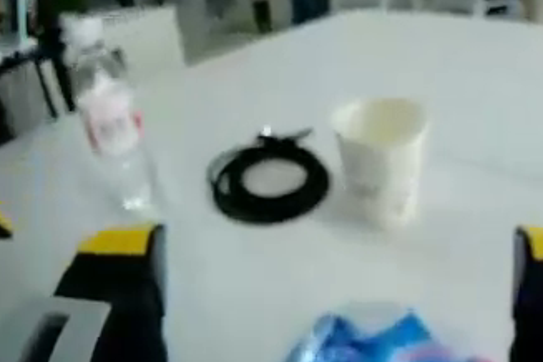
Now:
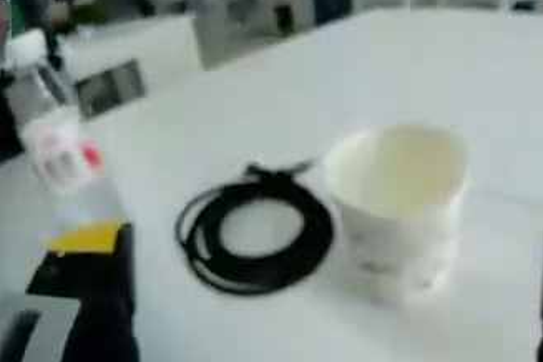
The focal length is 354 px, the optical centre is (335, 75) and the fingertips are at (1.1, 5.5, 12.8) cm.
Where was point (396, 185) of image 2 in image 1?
[379, 129]
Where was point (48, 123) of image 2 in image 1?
[101, 93]
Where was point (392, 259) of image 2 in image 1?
[374, 181]
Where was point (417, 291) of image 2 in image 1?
[395, 214]
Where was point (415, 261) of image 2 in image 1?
[391, 185]
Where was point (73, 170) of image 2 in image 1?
[126, 132]
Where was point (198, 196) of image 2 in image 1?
[219, 156]
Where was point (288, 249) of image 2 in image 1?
[294, 193]
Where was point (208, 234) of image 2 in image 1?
[231, 180]
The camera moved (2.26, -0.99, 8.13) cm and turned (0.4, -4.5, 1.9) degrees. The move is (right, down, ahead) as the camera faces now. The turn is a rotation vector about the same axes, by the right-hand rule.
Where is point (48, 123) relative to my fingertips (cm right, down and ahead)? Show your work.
In image 1: (101, 93)
Lens distortion: too large to triangulate
Depth by eye ≈ 17.7 cm
Right of the camera ≈ -19.1 cm
Down from the camera ≈ 3.2 cm
From the fingertips = (right, down, depth) - fingertips = (-19.1, 3.2, 17.7) - (1.1, 5.5, 12.8) = (-20.2, -2.3, 4.9) cm
Is that point where the fingertips would close? no
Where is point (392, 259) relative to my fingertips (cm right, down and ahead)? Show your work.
In image 1: (374, 181)
Lens distortion: too large to triangulate
Depth by eye ≈ 13.5 cm
Right of the camera ≈ 2.5 cm
Down from the camera ≈ 7.9 cm
From the fingertips = (right, down, depth) - fingertips = (2.5, 7.9, 13.5) - (1.1, 5.5, 12.8) = (1.4, 2.4, 0.7) cm
Is that point where the fingertips would close? no
